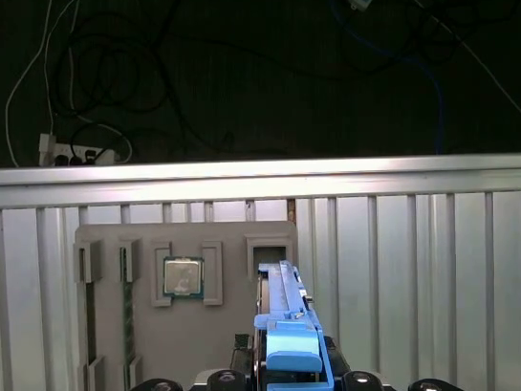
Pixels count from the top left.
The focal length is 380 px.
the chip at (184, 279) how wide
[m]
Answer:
around 0.037 m
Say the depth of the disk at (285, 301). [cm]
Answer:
around 16.8 cm
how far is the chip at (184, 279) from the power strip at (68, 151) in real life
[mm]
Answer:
around 1008 mm
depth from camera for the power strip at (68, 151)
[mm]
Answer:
around 1164 mm
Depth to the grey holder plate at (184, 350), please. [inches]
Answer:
around 14.1 in
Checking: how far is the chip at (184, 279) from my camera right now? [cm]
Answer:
around 34.6 cm
